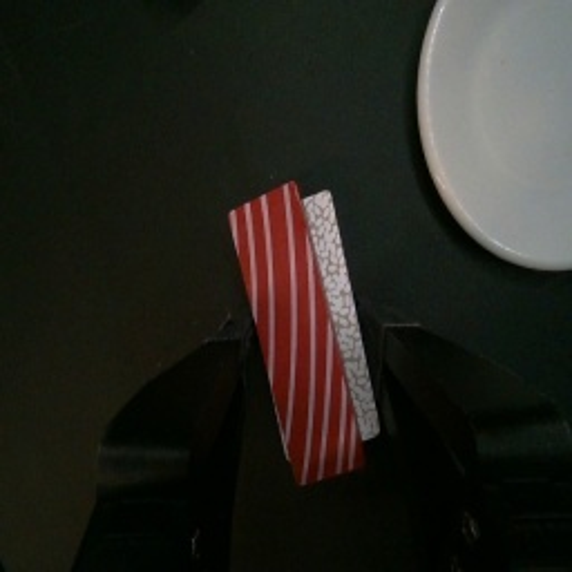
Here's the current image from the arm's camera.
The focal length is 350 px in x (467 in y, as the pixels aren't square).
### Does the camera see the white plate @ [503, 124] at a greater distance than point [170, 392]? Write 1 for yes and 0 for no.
1

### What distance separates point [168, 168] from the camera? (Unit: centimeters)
Close to 16.2 centimeters.

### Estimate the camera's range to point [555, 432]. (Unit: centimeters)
Roughly 7.1 centimeters.

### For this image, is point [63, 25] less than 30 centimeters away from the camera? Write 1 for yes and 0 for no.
1

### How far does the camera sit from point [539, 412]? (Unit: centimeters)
Maybe 7.3 centimeters.

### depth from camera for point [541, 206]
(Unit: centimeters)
The depth is 13.9 centimeters.

